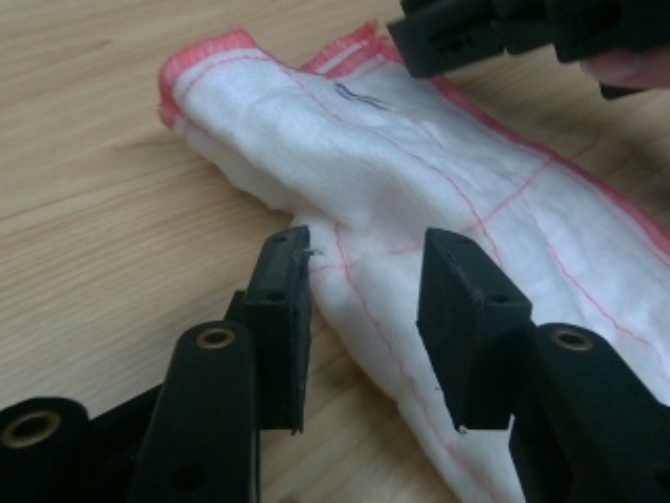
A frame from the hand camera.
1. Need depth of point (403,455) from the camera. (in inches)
5.0 inches
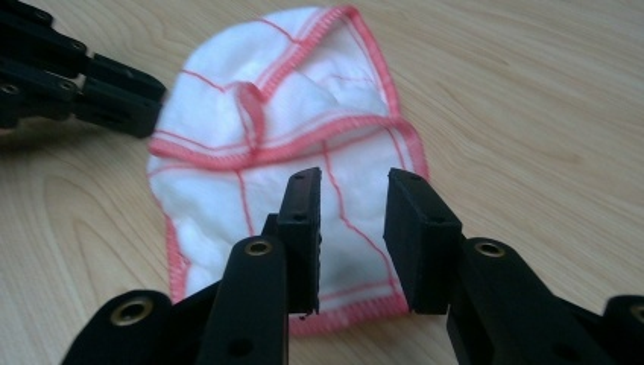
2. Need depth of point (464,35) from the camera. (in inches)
10.7 inches
